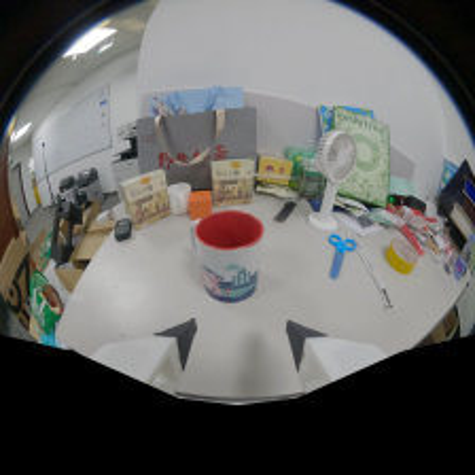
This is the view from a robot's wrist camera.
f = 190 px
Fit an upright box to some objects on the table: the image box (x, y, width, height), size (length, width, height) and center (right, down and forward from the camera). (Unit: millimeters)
- red and white mug: [191, 210, 74, 93]; [80, 79, 93]; [-11, 27, 236] mm

